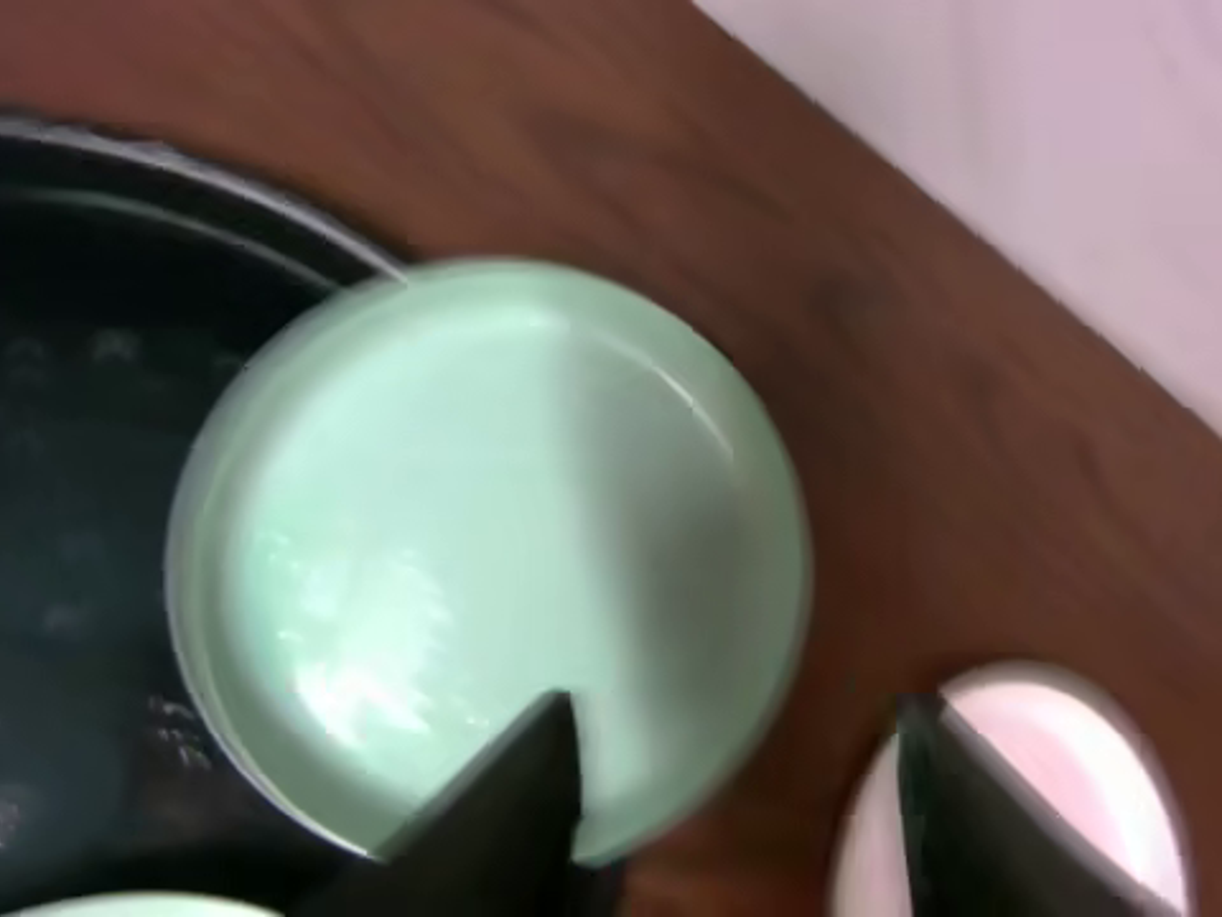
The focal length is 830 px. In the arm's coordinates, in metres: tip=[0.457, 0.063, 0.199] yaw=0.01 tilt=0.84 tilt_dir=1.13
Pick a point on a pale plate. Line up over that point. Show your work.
Pale plate: at (492, 546)
Spot straight below the gripper: (460, 730)
Gap right in the image ≈ 0.005 m
Gap up in the image ≈ 0.060 m
Image right, in the arm's axes = (cos(yaw), sin(yaw)) = (cos(0.01), sin(0.01)) = (1.000, 0.010)
Image up, in the arm's axes = (-sin(yaw), cos(yaw)) = (-0.010, 1.000)
Move = gap right * image right + gap up * image up = 0.005 * (1.000, 0.010) + 0.060 * (-0.010, 1.000) = (0.004, 0.060) m
New position = tip + move = (0.457, 0.063) + (0.004, 0.060) = (0.461, 0.123) m
Distance to move = sqrt(0.004^2 + 0.060^2) = 0.060 m
Lined up to begin with (within 0.02 m)? 0.060 >= 0.02, so no
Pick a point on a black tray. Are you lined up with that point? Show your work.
Black tray: at (21, 383)
Spot straight below the gripper: (460, 730)
Gap right in the image ≈ -0.134 m
Gap up in the image ≈ 0.096 m
Image right, in the arm's axes = (cos(yaw), sin(yaw)) = (cos(0.01), sin(0.01)) = (1.000, 0.010)
Image up, in the arm's axes = (-sin(yaw), cos(yaw)) = (-0.010, 1.000)
Move = gap right * image right + gap up * image up = -0.134 * (1.000, 0.010) + 0.096 * (-0.010, 1.000) = (-0.135, 0.095) m
New position = tip + move = (0.457, 0.063) + (-0.135, 0.095) = (0.322, 0.158) m
Distance to move = sqrt((-0.135)^2 + 0.095^2) = 0.165 m
Lined up (within 0.02 m)? 0.165 >= 0.02, so no
